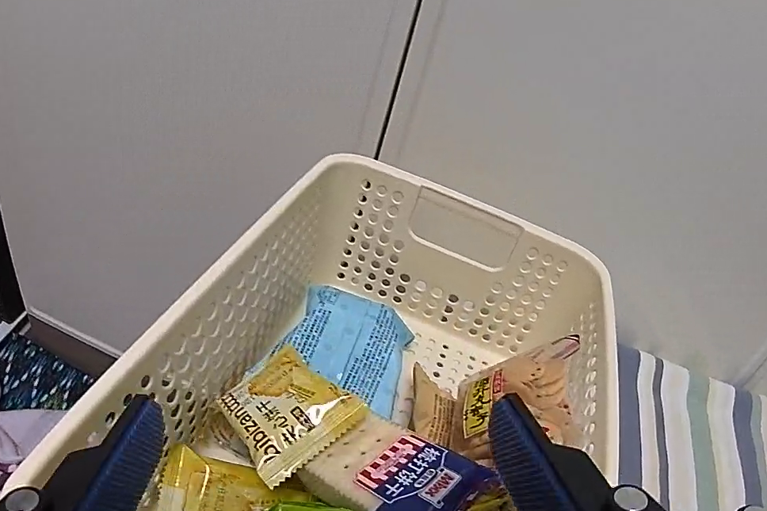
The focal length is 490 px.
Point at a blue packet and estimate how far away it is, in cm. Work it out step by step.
Location: (351, 338)
Opposite edges: (304, 316), (401, 370)
Size in the image = sqrt((401 - 304)**2 + (370 - 316)**2) = 111 px
Real size ~ 6.3 cm
Distance = focal length * real size / size in the image = 490 * 6.3 / 111 = 27.8 cm
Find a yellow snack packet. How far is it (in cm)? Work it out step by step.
Location: (285, 413)
Opposite edges: (244, 443), (326, 380)
Size in the image = sqrt((326 - 244)**2 + (443 - 380)**2) = 103 px
Real size ~ 4.5 cm
Distance = focal length * real size / size in the image = 490 * 4.5 / 103 = 21.4 cm
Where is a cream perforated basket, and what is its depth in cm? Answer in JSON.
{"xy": [483, 284], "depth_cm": 30.6}
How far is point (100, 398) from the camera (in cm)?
14.8
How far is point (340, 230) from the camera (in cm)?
32.8
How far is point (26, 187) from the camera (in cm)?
48.6
